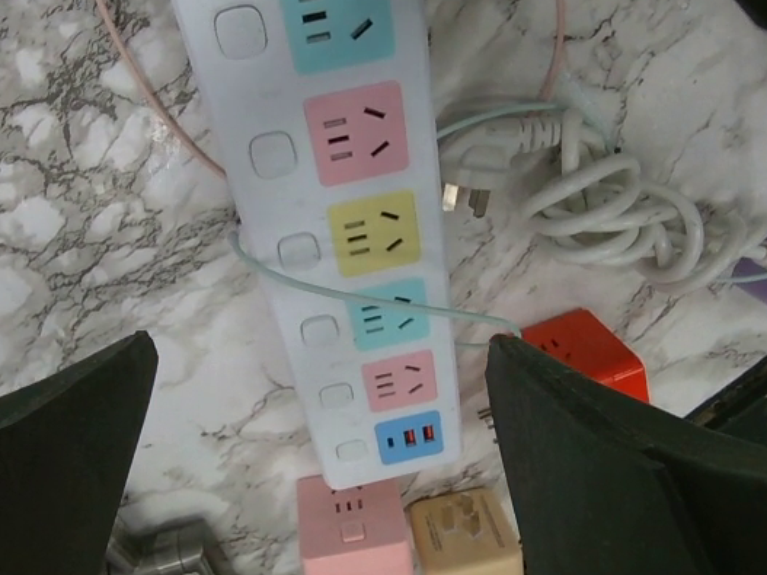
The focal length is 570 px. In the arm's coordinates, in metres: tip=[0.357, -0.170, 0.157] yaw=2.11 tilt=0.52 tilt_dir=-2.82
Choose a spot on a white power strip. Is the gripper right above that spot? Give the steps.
White power strip: pixel (300, 13)
Going straight down, the gripper lands at: (306, 248)
Offset right in the image ≈ 0.000 m
Offset up in the image ≈ 0.084 m
Image right, in the arm's axes = (cos(yaw), sin(yaw)) = (cos(2.11), sin(2.11)) = (-0.513, 0.858)
Image up, in the arm's axes = (-sin(yaw), cos(yaw)) = (-0.858, -0.513)
Move = offset right × image right + offset up × image up = 0.000 × (-0.513, 0.858) + 0.084 × (-0.858, -0.513) = (-0.072, -0.043) m
New position = tip + move = (0.357, -0.170) + (-0.072, -0.043) = (0.285, -0.213) m
Distance to move = √((-0.072)² + (-0.043)²) = 0.084 m
Lined up (within 0.02 m)? 0.084 ≥ 0.02, so no
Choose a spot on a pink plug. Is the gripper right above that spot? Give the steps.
Pink plug: pixel (354, 549)
Going straight down, the gripper lands at: (306, 248)
Offset right in the image ≈ 0.020 m
Offset up in the image ≈ -0.169 m
Image right, in the arm's axes = (cos(yaw), sin(yaw)) = (cos(2.11), sin(2.11)) = (-0.513, 0.858)
Image up, in the arm's axes = (-sin(yaw), cos(yaw)) = (-0.858, -0.513)
Move = offset right × image right + offset up × image up = 0.020 × (-0.513, 0.858) + (-0.169) × (-0.858, -0.513) = (0.135, 0.104) m
New position = tip + move = (0.357, -0.170) + (0.135, 0.104) = (0.492, -0.066) m
Distance to move = √(0.135² + 0.104²) = 0.170 m
Lined up (within 0.02 m)? 0.170 ≥ 0.02, so no
